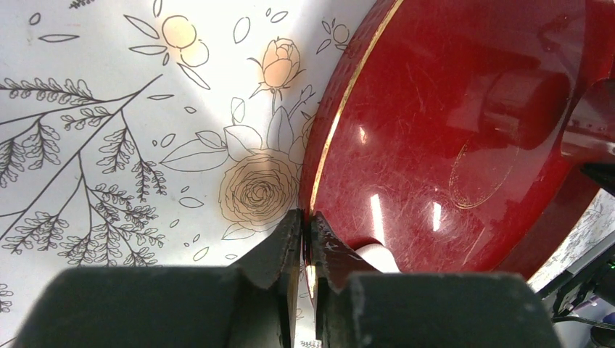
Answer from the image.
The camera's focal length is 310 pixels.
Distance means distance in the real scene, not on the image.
Input: How far would I have to move to get from point (434, 22) to point (151, 44) in a straight line? Roughly is fine. Spell it out.
Output: twelve centimetres
Input: Distance of point (327, 136) from the lens? Roughly is fine. Spell it out.
Output: twelve centimetres
Input: How far is point (17, 199) from me, looking through this camera? Roughly is fine. Spell it out.
Output: ten centimetres
Input: Depth estimate for point (111, 220), please. Roughly is fine. Spell it out.
Output: twelve centimetres
